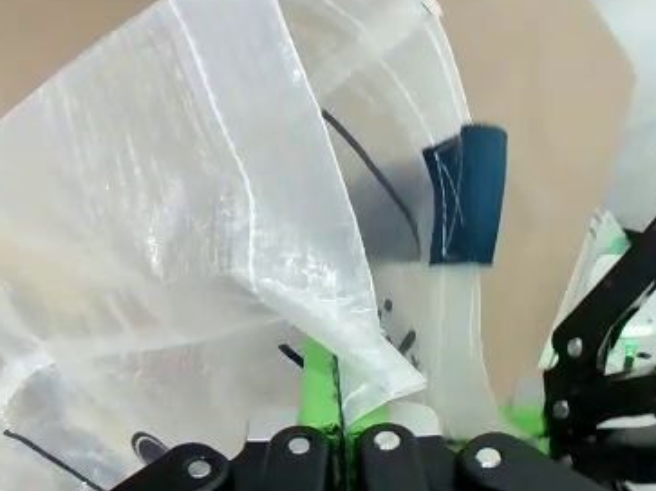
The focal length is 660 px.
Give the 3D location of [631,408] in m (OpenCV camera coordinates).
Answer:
(0.088, 0.050, 0.175)

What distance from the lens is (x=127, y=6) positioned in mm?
388

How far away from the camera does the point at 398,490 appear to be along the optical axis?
3.71 inches

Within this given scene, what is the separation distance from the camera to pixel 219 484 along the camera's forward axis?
0.099 m

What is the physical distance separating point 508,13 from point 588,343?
528 millimetres

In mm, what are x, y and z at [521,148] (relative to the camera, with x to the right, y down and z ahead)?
(183, -90, 597)

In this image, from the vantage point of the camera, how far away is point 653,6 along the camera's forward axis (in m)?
1.239

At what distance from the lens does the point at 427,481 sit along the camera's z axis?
0.334 feet

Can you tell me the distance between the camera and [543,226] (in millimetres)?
595

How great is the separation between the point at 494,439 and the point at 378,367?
0.036 metres

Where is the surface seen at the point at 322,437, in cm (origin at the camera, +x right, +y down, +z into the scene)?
(-0.1, 3.3, 10.9)

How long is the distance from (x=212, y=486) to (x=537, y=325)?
51.4 centimetres

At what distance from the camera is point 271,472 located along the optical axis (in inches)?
3.93

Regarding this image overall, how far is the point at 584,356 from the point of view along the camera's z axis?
18.5cm

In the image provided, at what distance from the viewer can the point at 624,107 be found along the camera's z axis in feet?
2.431

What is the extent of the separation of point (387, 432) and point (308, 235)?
0.050 meters
